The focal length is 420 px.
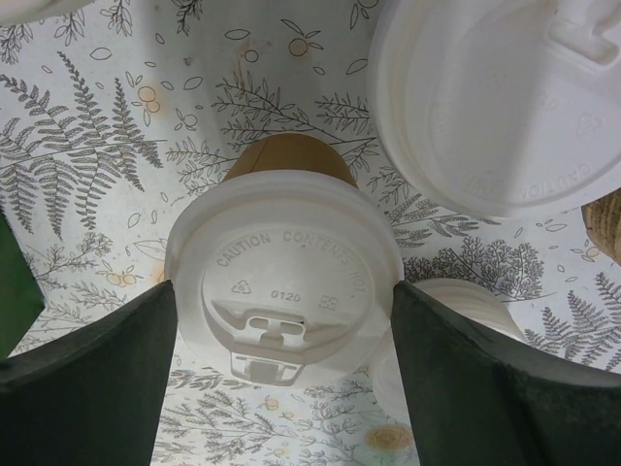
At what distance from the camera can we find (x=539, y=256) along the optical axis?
0.261 meters

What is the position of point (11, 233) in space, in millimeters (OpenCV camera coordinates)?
(-184, 0, 245)

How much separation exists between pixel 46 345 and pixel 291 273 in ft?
0.231

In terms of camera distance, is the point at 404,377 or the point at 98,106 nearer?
the point at 404,377

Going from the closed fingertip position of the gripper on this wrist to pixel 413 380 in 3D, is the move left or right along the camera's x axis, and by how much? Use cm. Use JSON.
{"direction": "right", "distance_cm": 3.9}

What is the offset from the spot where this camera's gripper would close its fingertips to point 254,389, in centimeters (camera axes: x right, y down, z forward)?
(-3.4, 10.3, 17.6)

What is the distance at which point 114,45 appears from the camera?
19.3 centimetres

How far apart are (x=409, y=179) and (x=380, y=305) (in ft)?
0.142

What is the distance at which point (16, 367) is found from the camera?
0.236ft

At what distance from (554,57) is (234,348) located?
12.8 cm

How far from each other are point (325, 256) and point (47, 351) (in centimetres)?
7.7

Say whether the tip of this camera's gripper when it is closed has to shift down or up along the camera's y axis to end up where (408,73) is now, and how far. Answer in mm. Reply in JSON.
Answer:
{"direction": "up", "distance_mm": 61}

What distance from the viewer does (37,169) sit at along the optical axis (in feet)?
0.736

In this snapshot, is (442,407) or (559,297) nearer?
(442,407)

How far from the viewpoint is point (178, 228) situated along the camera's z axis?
0.129 m

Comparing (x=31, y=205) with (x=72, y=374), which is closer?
(x=72, y=374)

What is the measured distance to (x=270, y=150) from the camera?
0.187 meters

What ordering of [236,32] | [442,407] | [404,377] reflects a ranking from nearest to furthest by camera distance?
1. [442,407]
2. [404,377]
3. [236,32]

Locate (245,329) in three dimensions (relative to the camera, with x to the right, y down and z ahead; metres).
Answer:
(-0.023, 0.034, 0.145)

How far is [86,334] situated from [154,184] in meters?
0.151

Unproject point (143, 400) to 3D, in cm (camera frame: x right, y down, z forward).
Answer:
(-4.4, 4.4, 10.7)

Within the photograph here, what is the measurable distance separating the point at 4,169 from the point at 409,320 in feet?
0.761

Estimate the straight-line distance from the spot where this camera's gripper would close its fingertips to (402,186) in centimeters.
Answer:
11.4

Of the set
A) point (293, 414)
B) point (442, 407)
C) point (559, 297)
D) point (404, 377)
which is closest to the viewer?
point (442, 407)

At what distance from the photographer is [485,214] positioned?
134 mm

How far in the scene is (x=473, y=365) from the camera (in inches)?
3.29

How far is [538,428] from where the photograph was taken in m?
0.063
